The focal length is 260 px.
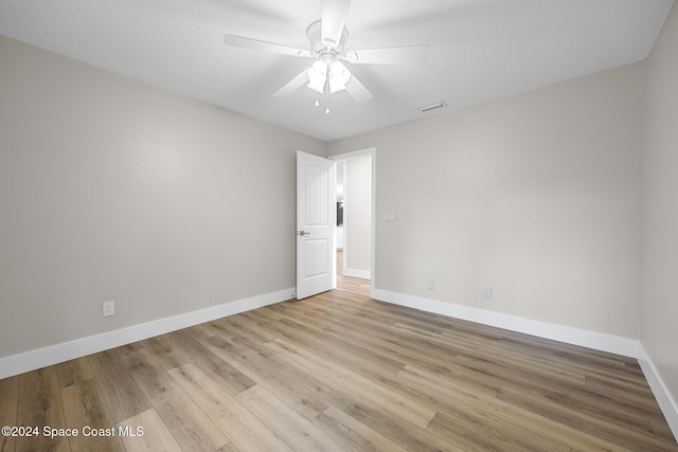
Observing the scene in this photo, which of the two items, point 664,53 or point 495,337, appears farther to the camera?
point 495,337

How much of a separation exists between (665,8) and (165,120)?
3920 millimetres

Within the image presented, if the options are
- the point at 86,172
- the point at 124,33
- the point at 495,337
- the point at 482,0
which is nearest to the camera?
the point at 482,0

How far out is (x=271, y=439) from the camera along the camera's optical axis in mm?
1359

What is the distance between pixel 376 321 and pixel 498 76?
274cm

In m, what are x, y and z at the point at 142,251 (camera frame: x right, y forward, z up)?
(-1.91, 2.53, -0.25)

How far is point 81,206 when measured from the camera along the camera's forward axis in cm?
218

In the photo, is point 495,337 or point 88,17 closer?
point 88,17

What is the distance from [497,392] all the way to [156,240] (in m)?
3.18

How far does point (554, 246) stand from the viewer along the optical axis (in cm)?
252

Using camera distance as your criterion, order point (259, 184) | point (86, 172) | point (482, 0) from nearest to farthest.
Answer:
point (482, 0)
point (86, 172)
point (259, 184)

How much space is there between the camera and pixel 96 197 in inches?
88.7

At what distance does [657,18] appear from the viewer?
1.69 meters

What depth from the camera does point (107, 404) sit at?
1.60 metres

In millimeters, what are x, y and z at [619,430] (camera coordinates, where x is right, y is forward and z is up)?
(1544, 1435, -1127)

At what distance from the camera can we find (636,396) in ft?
5.62

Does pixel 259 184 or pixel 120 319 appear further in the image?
pixel 259 184

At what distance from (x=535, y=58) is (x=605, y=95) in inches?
30.8

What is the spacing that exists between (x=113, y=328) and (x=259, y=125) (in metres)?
2.69

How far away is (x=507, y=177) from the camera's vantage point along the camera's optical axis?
9.12ft

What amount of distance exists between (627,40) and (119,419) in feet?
13.7

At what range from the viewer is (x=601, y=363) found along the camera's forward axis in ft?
6.91

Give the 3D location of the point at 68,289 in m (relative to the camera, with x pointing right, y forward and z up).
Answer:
(-2.22, 2.13, -0.52)
